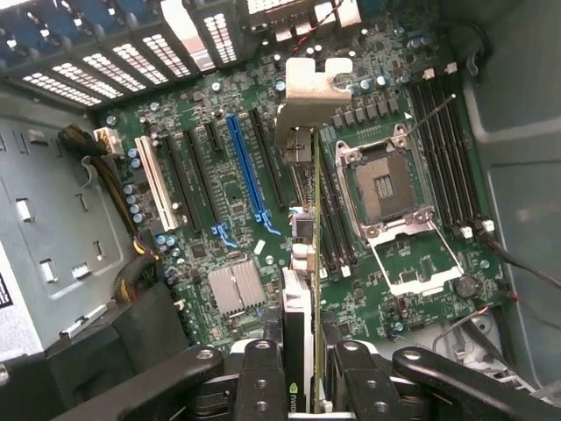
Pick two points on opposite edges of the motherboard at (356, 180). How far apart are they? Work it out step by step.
Actual span ≈ 30.7 cm
Edges: (157, 246), (472, 143)
Span in pixels = sqrt((472 - 157)^2 + (246 - 143)^2) = 331 px
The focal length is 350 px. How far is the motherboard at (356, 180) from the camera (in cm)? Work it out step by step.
Distance from the camera = focal length * actual span / span in pixels = 350 * 30.7 / 331 = 32.5 cm
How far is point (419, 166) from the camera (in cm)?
31.9
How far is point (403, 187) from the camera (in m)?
0.319
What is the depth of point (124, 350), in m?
0.214
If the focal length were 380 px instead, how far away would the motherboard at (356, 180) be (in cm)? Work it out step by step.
Distance from the camera = focal length * actual span / span in pixels = 380 * 30.7 / 331 = 35.2 cm
